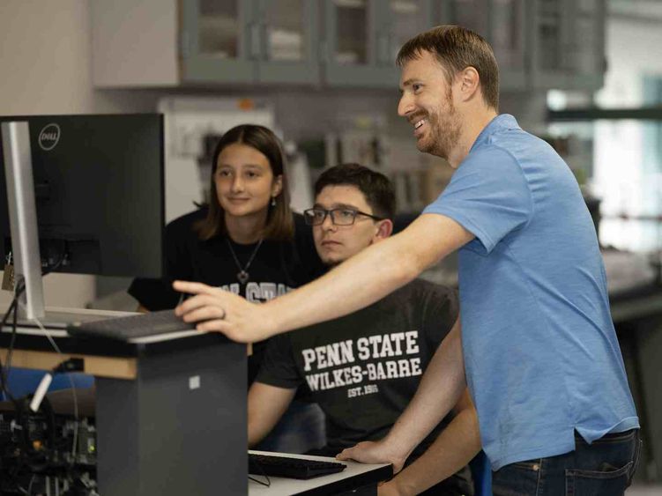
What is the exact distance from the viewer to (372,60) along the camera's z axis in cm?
461

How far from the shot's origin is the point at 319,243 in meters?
2.86

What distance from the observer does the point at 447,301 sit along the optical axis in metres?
2.78

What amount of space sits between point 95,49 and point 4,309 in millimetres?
1875

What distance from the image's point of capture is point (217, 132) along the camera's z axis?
4.12 m

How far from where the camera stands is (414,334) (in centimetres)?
275

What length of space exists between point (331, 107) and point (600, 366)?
3085 mm

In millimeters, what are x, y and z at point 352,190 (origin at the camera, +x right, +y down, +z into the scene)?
(53, -144, 2887)

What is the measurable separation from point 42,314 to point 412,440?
2.72 feet

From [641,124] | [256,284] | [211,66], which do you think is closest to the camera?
[256,284]

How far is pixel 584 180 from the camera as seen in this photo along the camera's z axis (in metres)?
5.95

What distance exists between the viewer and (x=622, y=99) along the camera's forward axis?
6.81m

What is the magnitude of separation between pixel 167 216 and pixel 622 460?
2.22m

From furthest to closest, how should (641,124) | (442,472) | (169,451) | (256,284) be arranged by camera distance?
1. (641,124)
2. (256,284)
3. (442,472)
4. (169,451)

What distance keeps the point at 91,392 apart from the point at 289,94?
2.67m

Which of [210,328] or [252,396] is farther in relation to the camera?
[252,396]

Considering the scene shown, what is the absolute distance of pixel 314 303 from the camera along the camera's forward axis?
1853 mm

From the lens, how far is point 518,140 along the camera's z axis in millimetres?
2020

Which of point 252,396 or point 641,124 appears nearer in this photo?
point 252,396

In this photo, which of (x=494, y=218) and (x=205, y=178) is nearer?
(x=494, y=218)

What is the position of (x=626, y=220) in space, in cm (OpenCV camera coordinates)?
(154, -14, 598)

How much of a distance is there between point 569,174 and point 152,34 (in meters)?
2.10

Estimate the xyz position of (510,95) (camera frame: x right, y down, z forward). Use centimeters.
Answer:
(94, -79, 595)
